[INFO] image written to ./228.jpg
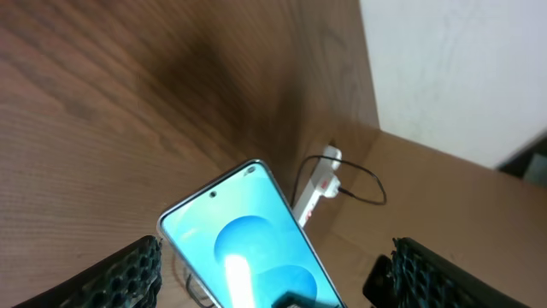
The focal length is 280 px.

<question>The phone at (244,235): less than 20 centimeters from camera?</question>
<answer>yes</answer>
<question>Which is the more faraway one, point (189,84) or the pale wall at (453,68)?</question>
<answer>My answer is the pale wall at (453,68).</answer>
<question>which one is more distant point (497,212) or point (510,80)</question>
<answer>Point (497,212) is more distant.</answer>
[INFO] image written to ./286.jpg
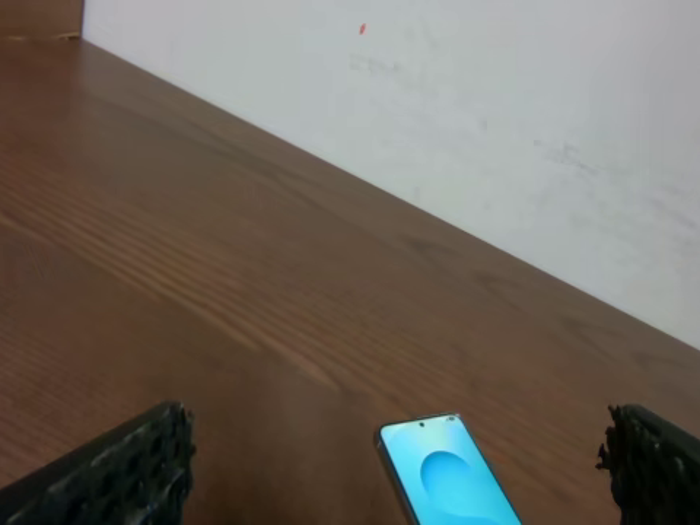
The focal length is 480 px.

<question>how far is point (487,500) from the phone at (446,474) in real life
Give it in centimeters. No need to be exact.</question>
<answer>Approximately 3 centimeters.</answer>
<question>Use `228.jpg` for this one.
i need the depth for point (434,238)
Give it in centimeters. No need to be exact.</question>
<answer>The depth is 86 centimeters.</answer>
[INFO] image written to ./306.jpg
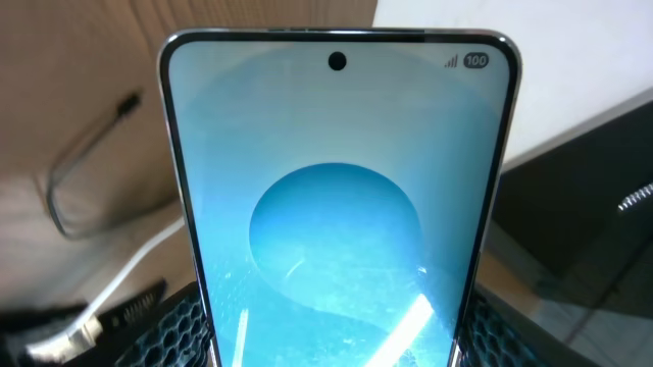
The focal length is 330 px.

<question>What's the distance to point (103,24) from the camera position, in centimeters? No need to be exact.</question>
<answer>It's roughly 25 centimeters from the lens.</answer>
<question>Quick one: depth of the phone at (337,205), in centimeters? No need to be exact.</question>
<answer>Close to 7 centimeters.</answer>
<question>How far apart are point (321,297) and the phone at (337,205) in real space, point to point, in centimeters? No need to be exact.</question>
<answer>Straight line: 3 centimeters.</answer>
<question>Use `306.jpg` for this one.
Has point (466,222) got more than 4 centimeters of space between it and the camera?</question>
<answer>yes</answer>
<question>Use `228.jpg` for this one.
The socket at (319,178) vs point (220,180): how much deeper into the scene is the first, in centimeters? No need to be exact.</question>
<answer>45 centimeters farther.</answer>
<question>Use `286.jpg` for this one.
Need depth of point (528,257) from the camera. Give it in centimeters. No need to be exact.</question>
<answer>That's 61 centimeters.</answer>
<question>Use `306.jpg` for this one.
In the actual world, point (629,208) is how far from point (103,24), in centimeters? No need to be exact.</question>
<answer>My estimate is 75 centimeters.</answer>
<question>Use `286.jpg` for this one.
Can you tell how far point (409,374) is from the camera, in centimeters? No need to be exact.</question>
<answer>Somewhere near 36 centimeters.</answer>
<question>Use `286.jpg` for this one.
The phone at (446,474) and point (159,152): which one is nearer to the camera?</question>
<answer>Going with the phone at (446,474).</answer>
